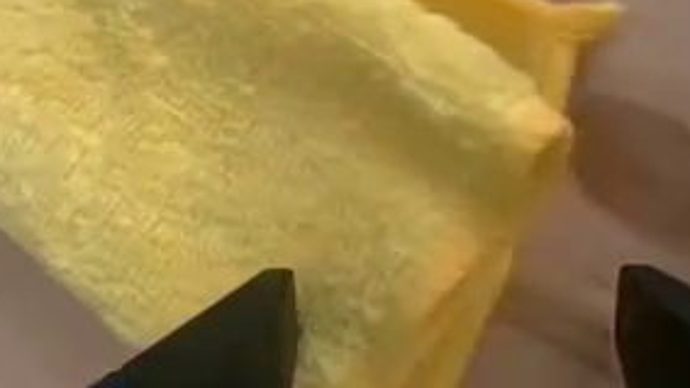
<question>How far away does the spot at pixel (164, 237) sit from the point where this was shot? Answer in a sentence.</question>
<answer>The camera sees the spot at pixel (164, 237) at a depth of 13cm.</answer>
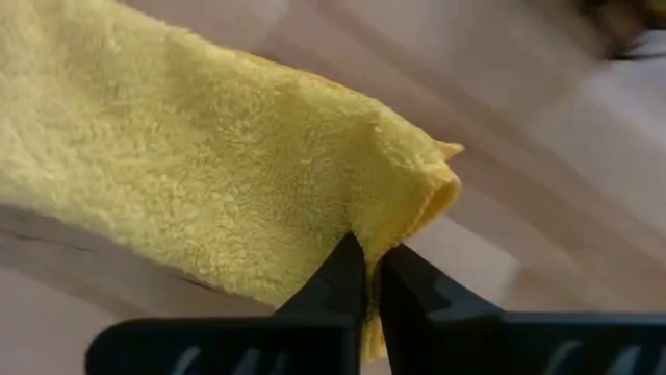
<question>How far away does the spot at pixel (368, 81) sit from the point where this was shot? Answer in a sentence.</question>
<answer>The camera sees the spot at pixel (368, 81) at a depth of 14cm.</answer>
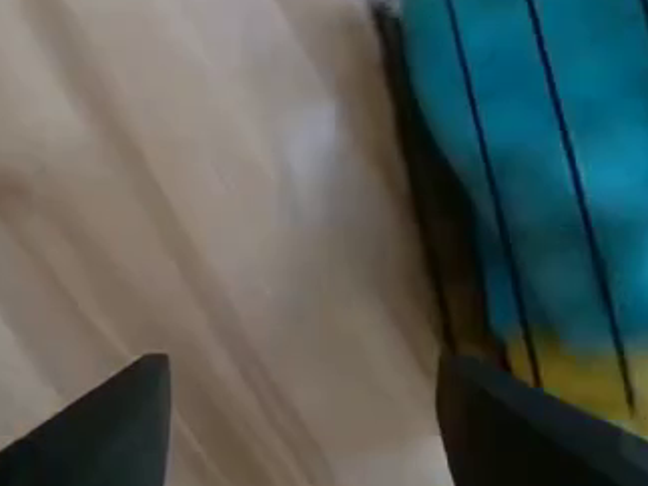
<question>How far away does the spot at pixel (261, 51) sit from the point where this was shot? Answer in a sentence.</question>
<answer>The camera sees the spot at pixel (261, 51) at a depth of 21cm.</answer>
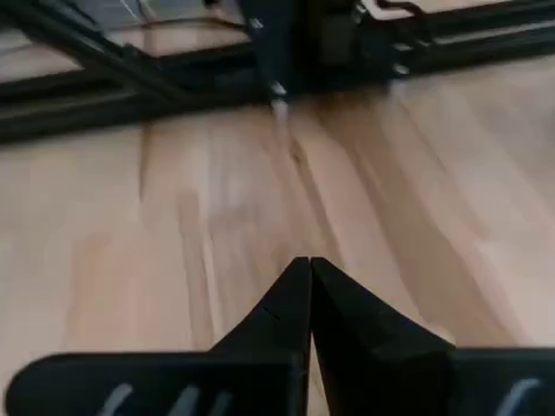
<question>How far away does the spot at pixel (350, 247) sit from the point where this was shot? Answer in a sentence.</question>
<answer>The camera sees the spot at pixel (350, 247) at a depth of 23cm.</answer>
